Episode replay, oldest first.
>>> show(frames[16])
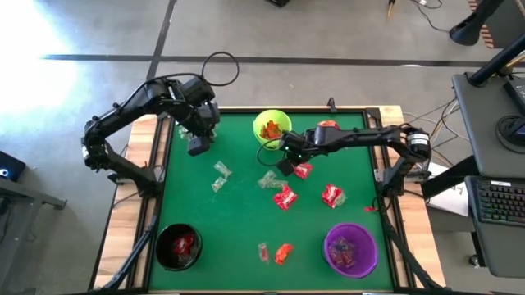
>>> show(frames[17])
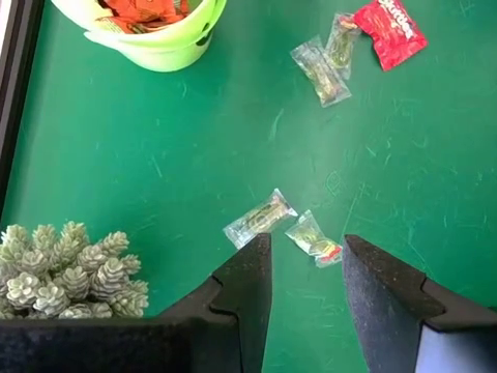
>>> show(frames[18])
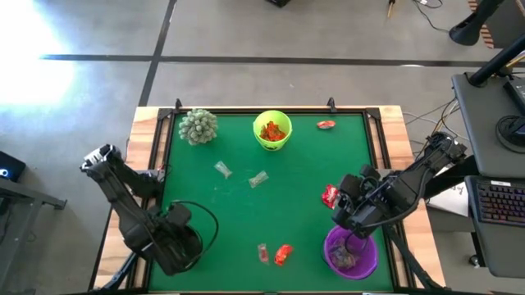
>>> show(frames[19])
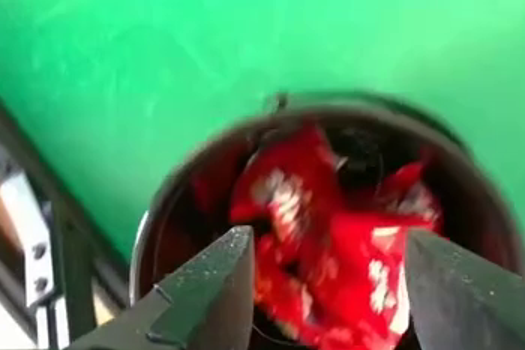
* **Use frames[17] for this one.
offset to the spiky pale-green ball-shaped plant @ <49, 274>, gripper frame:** 19.0 cm to the left, 9.5 cm down and 12.5 cm forward.
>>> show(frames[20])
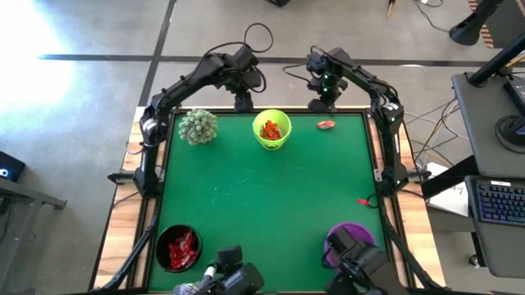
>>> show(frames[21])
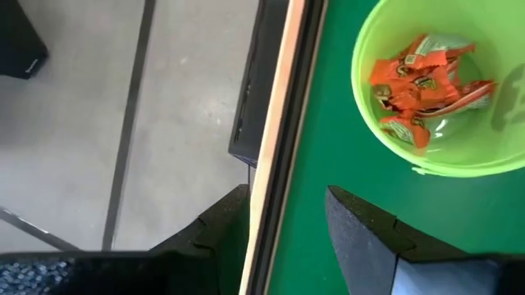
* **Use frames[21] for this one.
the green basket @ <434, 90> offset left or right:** 14.3 cm to the right.
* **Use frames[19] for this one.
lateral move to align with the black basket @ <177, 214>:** 5.4 cm to the left.
